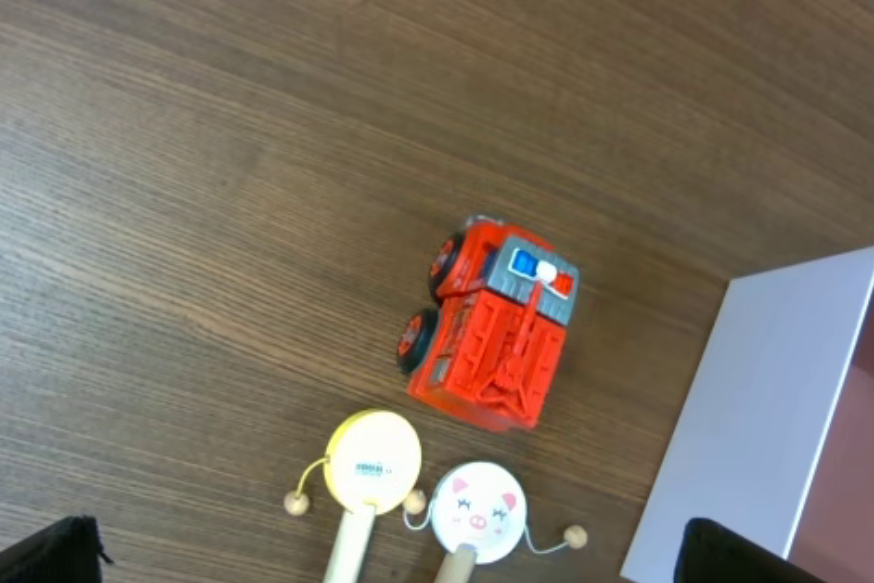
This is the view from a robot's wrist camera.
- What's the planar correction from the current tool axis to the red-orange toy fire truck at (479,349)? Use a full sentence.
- It's 3.6 cm right and 4.1 cm down in the gripper's frame.
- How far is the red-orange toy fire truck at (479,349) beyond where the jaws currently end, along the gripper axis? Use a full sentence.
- In the pointing direction, the distance still to close between the jaws and the red-orange toy fire truck at (479,349) is 14.7 cm.
